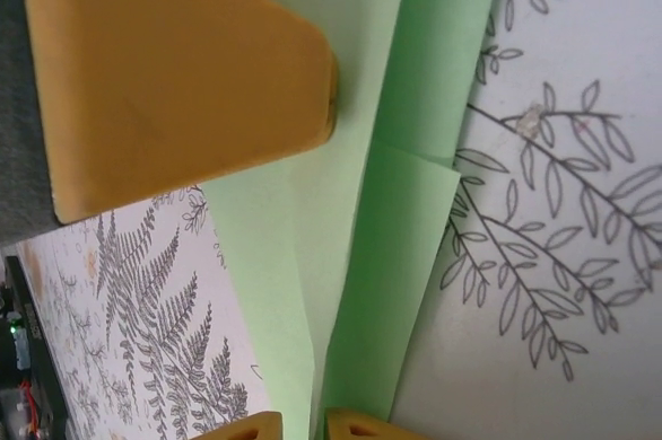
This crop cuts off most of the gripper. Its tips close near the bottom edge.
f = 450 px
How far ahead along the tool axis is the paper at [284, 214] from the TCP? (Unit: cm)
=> 3 centimetres ahead.
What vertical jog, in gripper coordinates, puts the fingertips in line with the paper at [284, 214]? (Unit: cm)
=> Go 4 centimetres up.
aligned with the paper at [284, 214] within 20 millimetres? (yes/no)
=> No.
